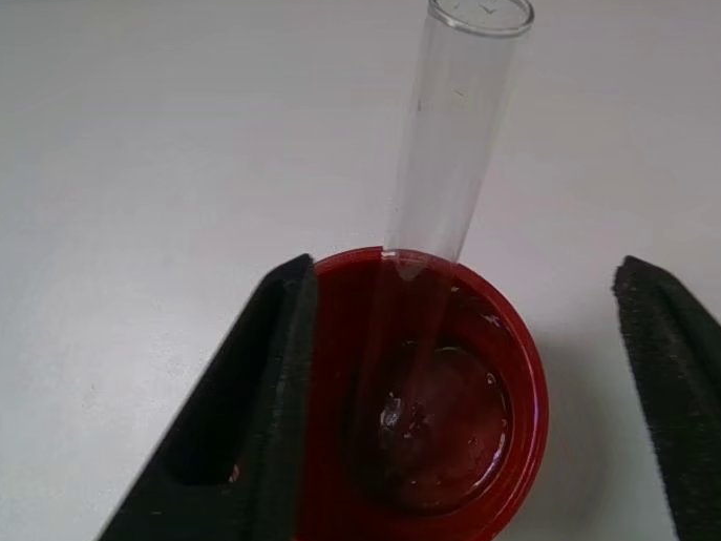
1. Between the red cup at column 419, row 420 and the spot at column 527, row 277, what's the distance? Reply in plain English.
Roughly 6.9 cm.
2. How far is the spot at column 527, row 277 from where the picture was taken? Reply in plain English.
Around 26.1 cm.
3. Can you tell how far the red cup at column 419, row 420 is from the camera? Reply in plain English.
Estimated at 25.0 cm.
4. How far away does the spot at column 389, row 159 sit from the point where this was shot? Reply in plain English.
It's roughly 28.7 cm from the lens.
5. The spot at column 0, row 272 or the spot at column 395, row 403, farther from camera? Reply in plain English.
The spot at column 0, row 272 is the farther one.
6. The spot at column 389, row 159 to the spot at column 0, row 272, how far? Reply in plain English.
My estimate is 17.9 cm.
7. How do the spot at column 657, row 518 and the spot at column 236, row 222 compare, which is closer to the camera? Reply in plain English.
the spot at column 657, row 518
